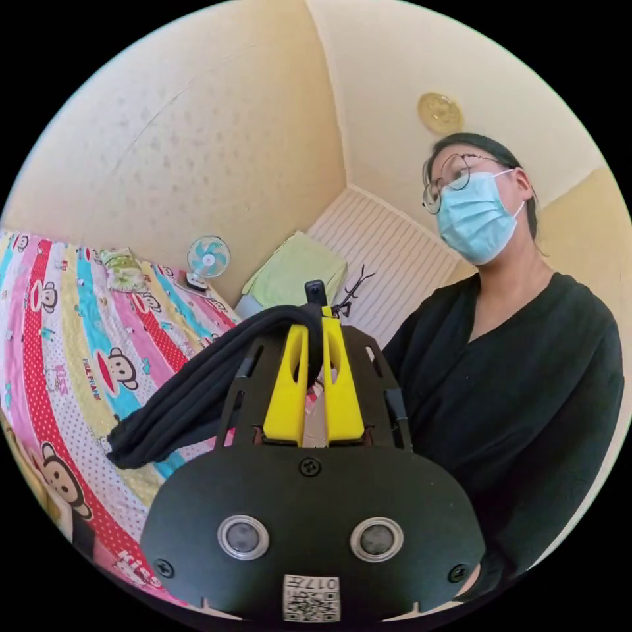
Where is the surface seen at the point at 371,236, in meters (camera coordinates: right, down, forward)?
(0.655, -1.111, 2.158)

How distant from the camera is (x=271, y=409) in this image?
68mm

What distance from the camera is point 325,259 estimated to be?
2.019 metres

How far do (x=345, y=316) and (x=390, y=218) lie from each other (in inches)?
55.99

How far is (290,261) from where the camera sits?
81.58 inches

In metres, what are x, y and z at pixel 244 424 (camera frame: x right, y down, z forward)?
(-0.029, 0.039, 0.061)

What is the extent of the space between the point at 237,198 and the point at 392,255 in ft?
5.951

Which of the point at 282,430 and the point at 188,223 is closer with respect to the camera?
the point at 282,430

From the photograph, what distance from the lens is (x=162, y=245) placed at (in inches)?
38.87

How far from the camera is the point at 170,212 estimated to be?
88.0 centimetres

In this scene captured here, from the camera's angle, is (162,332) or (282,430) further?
(162,332)

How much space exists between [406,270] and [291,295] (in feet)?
4.661

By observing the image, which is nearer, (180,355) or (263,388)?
(263,388)

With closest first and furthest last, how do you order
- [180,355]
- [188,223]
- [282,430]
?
[282,430]
[180,355]
[188,223]

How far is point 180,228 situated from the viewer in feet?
3.375

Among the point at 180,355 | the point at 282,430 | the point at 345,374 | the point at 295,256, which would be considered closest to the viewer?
the point at 282,430

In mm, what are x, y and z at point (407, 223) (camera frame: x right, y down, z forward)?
(1143, -1301, 2056)

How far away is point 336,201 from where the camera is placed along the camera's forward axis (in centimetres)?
224.5

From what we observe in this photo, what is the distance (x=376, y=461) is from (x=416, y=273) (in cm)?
241.6

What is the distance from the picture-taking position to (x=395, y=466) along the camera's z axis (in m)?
0.045

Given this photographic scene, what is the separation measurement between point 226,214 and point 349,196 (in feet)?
5.696

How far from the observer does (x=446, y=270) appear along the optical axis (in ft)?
6.430

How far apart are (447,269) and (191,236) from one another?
274.1cm
